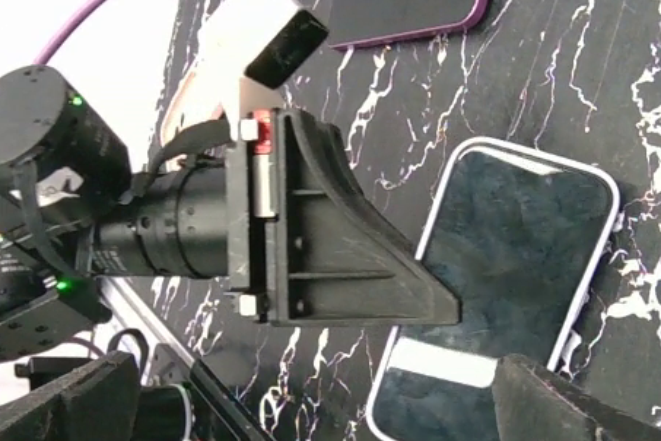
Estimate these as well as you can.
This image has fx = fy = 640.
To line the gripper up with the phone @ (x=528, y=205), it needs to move 0.093 meters right.
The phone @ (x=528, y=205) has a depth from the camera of 0.289 meters.
